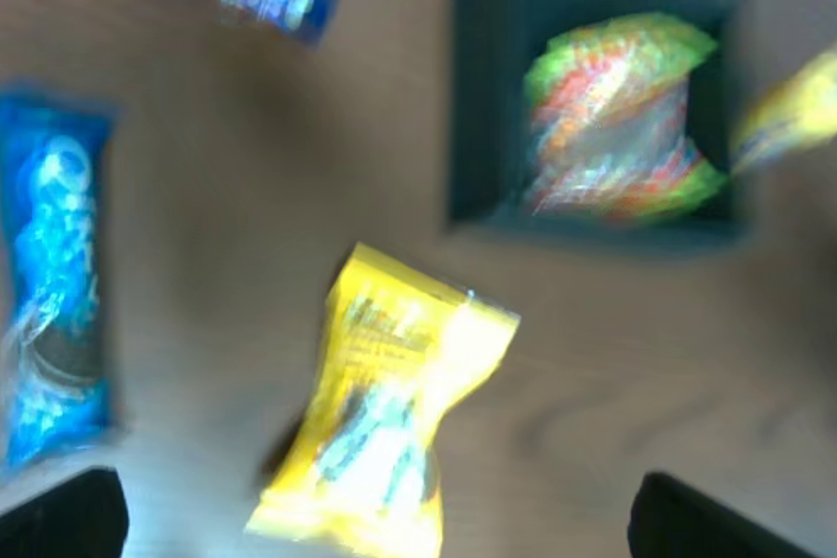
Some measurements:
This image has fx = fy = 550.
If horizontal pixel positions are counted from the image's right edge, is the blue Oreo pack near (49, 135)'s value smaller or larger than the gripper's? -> larger
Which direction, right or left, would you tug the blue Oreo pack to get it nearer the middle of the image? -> right
